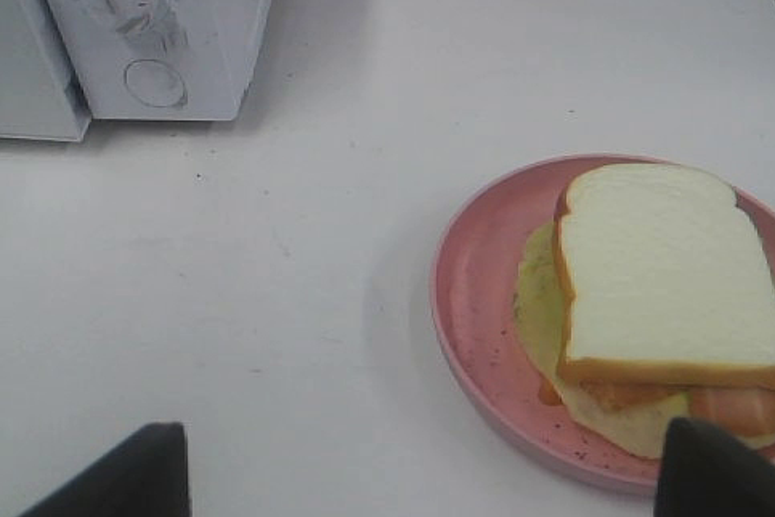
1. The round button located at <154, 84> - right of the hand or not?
no
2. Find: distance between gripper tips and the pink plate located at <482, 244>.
33.9 centimetres
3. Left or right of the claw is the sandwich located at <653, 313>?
right
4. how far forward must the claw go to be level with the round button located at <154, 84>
40.7 centimetres
